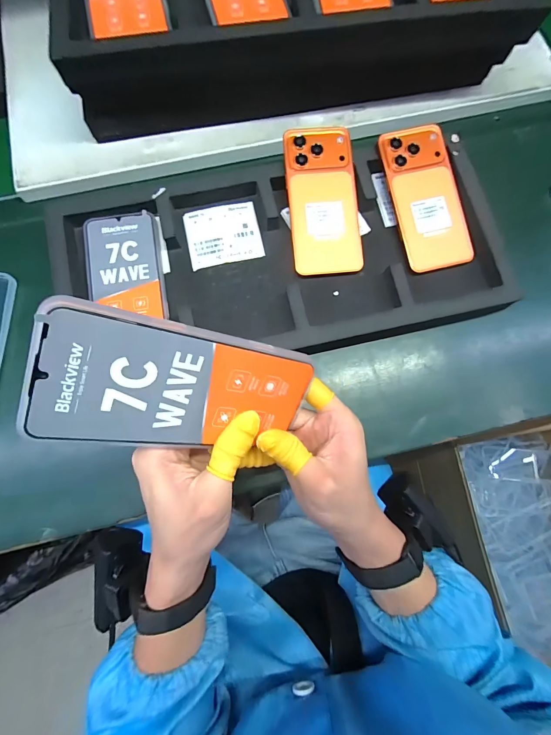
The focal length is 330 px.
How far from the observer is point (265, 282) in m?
0.37

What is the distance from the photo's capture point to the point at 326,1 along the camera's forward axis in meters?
0.34

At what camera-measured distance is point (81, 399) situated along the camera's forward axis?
172 millimetres

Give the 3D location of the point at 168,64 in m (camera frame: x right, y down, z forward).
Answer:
(-0.105, -0.298, 0.325)

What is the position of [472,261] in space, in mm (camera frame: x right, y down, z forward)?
(222, -120, 373)

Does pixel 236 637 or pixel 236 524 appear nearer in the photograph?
pixel 236 637

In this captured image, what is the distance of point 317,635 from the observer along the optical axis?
14.90 inches

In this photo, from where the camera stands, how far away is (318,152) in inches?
14.50

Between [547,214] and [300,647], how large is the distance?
0.60 metres

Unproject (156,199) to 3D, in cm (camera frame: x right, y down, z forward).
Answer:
(-13.2, -18.5, 36.3)

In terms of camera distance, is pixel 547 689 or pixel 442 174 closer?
pixel 547 689

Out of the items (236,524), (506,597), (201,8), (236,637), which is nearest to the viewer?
(201,8)

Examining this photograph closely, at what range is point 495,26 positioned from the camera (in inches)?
13.41

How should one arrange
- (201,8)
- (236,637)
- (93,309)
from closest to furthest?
(93,309) < (201,8) < (236,637)

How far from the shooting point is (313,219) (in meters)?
0.37

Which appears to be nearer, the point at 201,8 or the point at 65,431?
the point at 65,431

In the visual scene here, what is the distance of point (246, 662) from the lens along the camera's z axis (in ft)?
1.22

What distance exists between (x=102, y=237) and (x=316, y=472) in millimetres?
335

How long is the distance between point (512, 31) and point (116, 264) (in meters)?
0.49

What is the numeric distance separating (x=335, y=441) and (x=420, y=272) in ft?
0.77

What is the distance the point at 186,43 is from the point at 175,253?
18.7cm

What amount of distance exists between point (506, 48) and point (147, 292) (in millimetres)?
486

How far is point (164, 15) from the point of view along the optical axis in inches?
13.08
